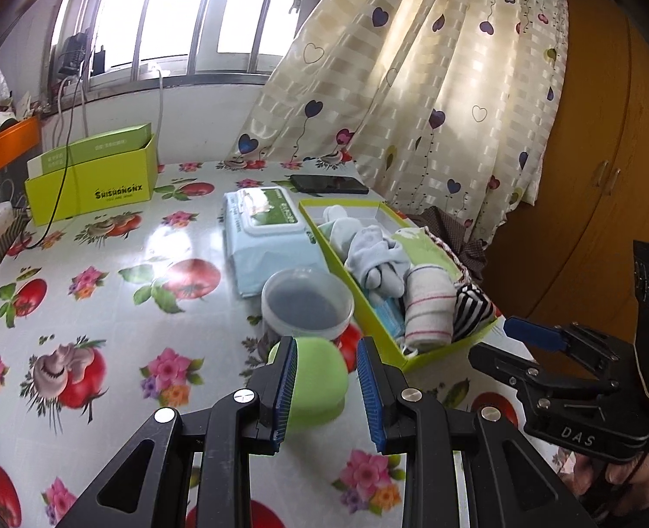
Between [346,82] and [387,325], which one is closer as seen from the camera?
[387,325]

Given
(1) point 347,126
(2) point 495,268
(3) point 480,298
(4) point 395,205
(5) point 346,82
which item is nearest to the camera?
(3) point 480,298

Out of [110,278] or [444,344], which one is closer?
[444,344]

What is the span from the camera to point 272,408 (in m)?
0.070

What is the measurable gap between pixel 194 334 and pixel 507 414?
321mm

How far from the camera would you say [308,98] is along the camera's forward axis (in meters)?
0.491

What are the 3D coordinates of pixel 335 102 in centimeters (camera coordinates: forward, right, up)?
(51.8, 2.4, 36.1)

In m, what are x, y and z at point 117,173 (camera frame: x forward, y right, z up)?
(0.326, -0.343, 0.156)

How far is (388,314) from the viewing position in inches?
9.81

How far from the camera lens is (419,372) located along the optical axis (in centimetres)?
22.8

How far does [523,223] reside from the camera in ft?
2.558

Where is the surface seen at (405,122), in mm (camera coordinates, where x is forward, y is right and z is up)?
(602, 211, 369)

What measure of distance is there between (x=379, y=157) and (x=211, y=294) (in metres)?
0.607

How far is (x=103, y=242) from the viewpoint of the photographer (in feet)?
0.916

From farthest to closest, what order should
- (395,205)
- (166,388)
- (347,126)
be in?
(395,205) → (347,126) → (166,388)

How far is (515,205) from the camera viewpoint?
0.766 meters

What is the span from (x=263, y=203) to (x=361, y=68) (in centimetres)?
43.0

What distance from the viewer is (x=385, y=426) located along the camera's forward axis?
0.068m

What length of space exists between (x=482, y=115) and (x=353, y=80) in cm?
41.7

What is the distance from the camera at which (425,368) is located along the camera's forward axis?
0.761 feet

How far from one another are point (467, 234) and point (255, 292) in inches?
34.94

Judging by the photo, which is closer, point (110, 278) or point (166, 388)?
point (166, 388)

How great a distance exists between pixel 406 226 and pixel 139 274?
1.234 ft
